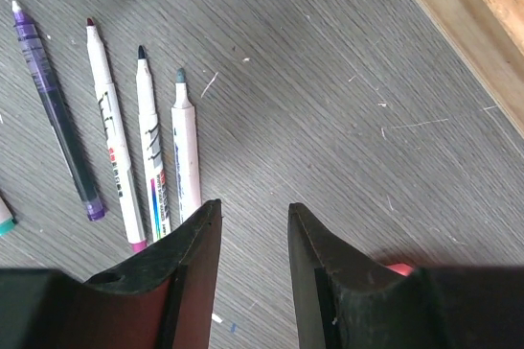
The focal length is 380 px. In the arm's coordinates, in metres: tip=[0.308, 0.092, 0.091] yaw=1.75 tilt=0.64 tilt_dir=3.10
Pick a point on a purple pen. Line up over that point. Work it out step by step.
Purple pen: at (54, 112)
Going straight down, the gripper lands at: (234, 161)
Error right in the image ≈ -0.096 m
Error up in the image ≈ 0.034 m
Image right, in the arm's axes = (cos(yaw), sin(yaw)) = (cos(1.75), sin(1.75)) = (-0.178, 0.984)
Image up, in the arm's axes = (-sin(yaw), cos(yaw)) = (-0.984, -0.178)
Move = error right × image right + error up × image up = -0.096 × (-0.178, 0.984) + 0.034 × (-0.984, -0.178) = (-0.016, -0.101) m
Goal = tip + move = (0.308, 0.092) + (-0.016, -0.101) = (0.292, -0.009) m
Distance to move = √((-0.016)² + (-0.101)²) = 0.102 m
Lined up before the move (within 0.02 m)? 0.102 ≥ 0.02, so no
